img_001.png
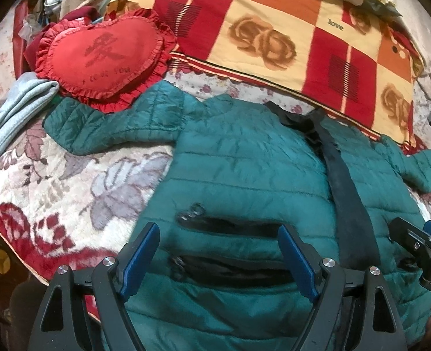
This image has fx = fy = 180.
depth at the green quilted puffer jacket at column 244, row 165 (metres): 0.217
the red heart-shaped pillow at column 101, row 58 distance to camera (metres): 0.331
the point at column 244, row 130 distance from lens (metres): 0.281
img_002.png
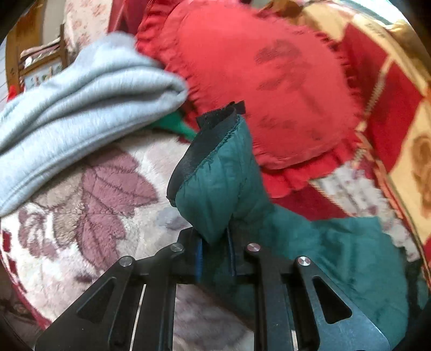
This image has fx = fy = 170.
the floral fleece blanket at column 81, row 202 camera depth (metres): 0.129
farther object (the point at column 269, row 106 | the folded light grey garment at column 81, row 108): point at column 269, row 106
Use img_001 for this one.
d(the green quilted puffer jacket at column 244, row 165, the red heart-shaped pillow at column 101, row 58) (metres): 0.468
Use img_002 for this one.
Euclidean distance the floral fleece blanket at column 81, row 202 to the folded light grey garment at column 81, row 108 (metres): 0.102
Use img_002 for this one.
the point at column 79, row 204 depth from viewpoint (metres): 0.127
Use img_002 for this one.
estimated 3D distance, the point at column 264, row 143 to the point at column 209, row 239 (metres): 0.163
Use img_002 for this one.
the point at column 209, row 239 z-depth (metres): 0.091
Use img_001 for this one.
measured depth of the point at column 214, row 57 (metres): 0.420
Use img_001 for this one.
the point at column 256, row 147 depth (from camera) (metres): 0.244
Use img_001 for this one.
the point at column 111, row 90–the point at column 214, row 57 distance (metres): 0.293
